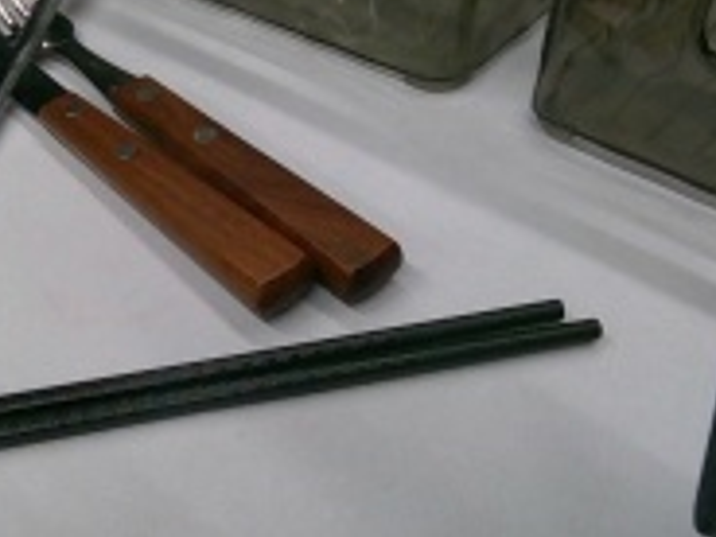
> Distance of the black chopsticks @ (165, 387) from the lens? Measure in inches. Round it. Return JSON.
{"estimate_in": 6}
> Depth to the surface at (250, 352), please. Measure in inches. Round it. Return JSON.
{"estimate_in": 7}
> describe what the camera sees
Two utensils with riveted wooden handles and a pair of dark chopsticks lie on a white surface, with parts of two see-through greyish containers at the top.
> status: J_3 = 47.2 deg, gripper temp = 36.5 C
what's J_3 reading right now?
47.2 deg
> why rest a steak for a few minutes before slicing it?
Resting helps the meat hold on to more of its juices when it's cut.
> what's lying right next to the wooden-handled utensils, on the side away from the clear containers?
A pair of dark chopsticks is lying next to them.
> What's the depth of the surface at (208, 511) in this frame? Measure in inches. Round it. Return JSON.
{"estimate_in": 6}
